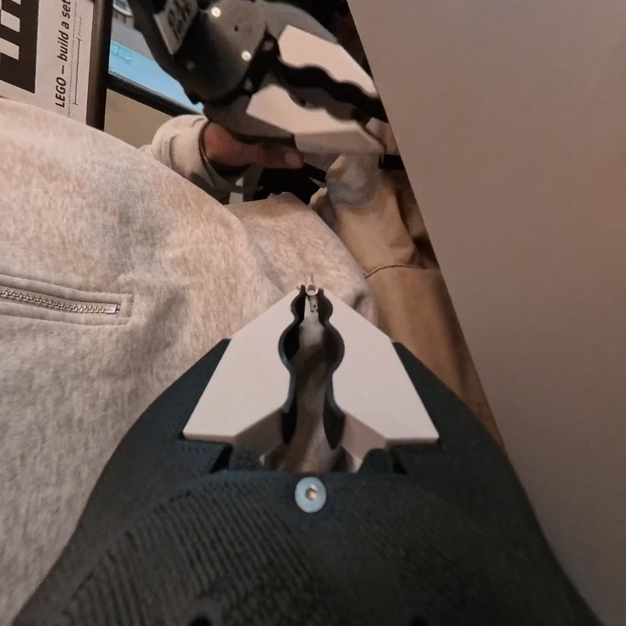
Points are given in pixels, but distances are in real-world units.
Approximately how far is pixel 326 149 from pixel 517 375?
0.590 ft

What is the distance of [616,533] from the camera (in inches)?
2.69

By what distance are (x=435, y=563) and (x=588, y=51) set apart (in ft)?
0.48

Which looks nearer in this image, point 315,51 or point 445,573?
point 445,573

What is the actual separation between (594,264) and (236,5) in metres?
0.27

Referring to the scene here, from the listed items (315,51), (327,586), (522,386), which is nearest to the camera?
(327,586)

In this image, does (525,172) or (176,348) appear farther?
(176,348)

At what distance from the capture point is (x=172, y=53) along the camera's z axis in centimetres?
18.4

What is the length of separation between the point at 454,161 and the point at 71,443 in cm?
21.6

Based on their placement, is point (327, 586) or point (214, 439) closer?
point (327, 586)

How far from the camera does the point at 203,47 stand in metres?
0.19

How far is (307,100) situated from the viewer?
20.7 cm

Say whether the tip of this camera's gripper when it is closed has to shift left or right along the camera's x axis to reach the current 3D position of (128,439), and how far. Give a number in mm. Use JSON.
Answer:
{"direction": "left", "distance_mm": 44}

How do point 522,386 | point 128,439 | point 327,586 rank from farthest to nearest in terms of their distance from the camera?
point 522,386, point 128,439, point 327,586

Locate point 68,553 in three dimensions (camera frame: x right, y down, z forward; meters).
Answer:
(-0.043, 0.042, 0.046)

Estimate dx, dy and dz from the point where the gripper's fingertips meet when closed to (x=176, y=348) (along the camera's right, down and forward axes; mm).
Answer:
(-82, 36, 5)

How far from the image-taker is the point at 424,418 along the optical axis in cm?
6.8

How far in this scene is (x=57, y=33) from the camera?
0.42 meters

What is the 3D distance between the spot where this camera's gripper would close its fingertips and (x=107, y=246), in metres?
0.13

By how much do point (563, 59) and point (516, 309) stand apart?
8.5cm

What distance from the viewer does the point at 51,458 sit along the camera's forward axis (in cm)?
11.5

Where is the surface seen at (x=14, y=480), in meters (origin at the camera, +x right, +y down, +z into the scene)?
(-0.122, 0.068, 0.107)

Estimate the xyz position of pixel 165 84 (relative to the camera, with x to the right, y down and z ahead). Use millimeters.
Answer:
(-991, -1540, 1768)

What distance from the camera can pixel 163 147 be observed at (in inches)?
10.51

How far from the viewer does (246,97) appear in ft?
0.61

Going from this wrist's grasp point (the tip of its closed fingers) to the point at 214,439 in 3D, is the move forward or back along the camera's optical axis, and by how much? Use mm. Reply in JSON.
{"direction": "back", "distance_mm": 89}

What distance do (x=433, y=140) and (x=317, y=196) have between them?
15.4cm
